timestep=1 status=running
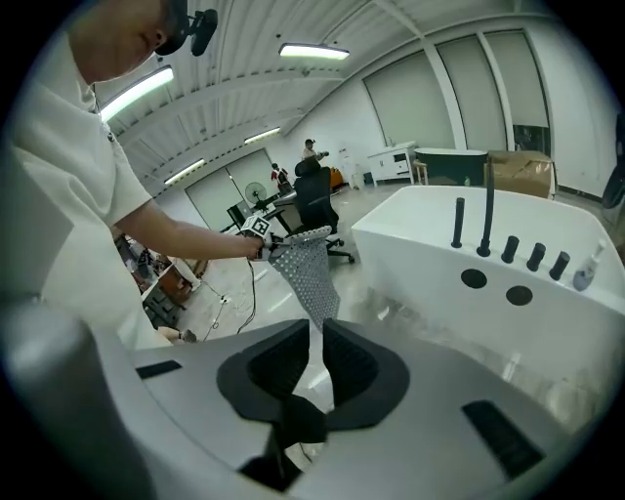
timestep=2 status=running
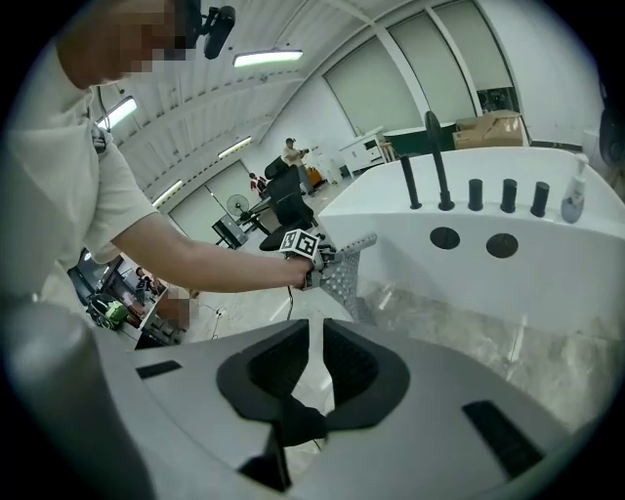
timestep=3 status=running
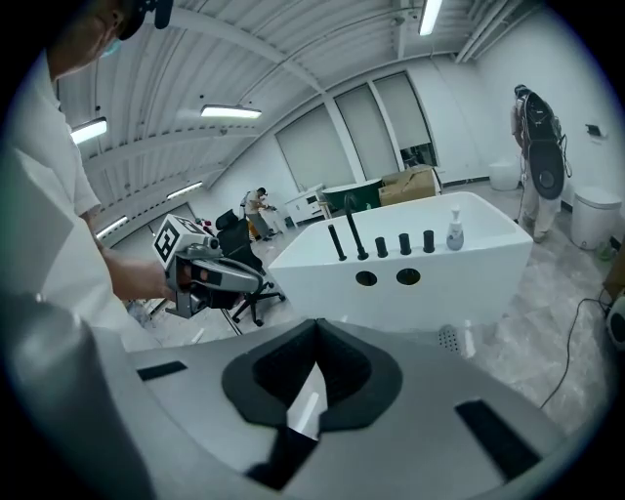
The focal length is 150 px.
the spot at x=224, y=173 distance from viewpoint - 14.7 feet
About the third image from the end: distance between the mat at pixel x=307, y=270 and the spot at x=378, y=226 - 1.5 feet
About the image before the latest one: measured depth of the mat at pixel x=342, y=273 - 1.6 feet
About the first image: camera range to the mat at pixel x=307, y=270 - 2.2 feet
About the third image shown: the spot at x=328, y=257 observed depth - 2.7 feet
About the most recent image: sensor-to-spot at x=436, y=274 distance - 1.8 feet
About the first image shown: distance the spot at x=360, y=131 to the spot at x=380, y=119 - 1.9 feet
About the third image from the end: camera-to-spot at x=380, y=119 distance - 8.5 feet
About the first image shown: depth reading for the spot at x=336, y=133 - 11.9 feet
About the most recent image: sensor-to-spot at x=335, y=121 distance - 8.7 feet
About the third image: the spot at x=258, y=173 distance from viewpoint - 13.2 feet
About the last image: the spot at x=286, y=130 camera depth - 10.4 feet
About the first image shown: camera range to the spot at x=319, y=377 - 2.4 feet
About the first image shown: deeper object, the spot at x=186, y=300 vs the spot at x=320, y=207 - the spot at x=186, y=300
